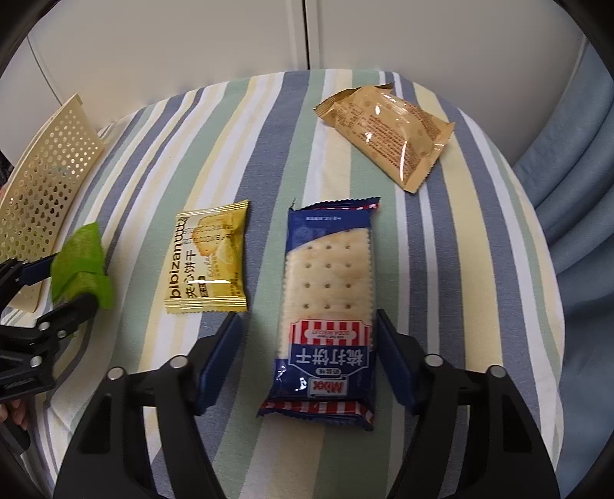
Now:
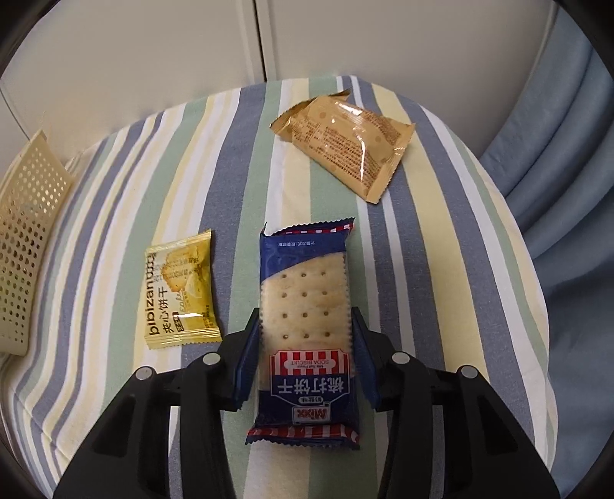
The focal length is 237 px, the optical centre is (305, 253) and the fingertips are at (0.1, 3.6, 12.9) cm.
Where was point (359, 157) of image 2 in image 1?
[401, 146]
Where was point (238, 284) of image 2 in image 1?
[270, 256]
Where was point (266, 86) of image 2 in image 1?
[309, 73]
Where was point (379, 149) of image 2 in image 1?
[420, 142]
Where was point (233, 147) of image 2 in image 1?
[275, 125]
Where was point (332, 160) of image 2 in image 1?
[374, 147]
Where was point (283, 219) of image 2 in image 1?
[321, 197]
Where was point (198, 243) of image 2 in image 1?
[233, 211]
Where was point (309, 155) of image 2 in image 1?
[351, 141]
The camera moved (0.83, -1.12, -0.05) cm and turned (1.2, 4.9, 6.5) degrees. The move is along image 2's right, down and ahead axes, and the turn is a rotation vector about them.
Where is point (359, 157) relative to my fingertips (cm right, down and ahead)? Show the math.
Match in image 1: (401, 146)
Lens distortion: too large to triangulate
Depth by eye: about 15.0 cm
Right of the camera: about 3.7 cm
Down from the camera: about -6.6 cm
From the fingertips = (right, down, depth) - fingertips = (3.7, -6.6, 15.0) - (0.1, 3.6, 12.9) = (3.6, -10.2, 2.1) cm
Is that point where the fingertips would close? no
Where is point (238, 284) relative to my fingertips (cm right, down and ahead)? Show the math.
Match in image 1: (270, 256)
Lens distortion: small
With the camera's turn undone = (270, 256) rotated by (-1.2, -4.9, -6.5) degrees = (250, 266)
Disparity in y = 266 - 284 = -18 px
Pixels from centre = 266 - 253 = 13 px
Depth = (focal length * move down - pixels from centre * move ahead) / disparity = (237 * (-1.12) - 13 * (-0.05)) / (-18) = (-265.44 - (-0.65)) / (-18) = -264.79 / (-18) = 14.7 cm
Right of the camera: about -4.3 cm
Down from the camera: about 2.0 cm
From the fingertips = (right, down, depth) - fingertips = (-4.3, 2.0, 14.7) - (0.1, 3.6, 12.9) = (-4.4, -1.6, 1.8) cm
Is that point where the fingertips would close? no
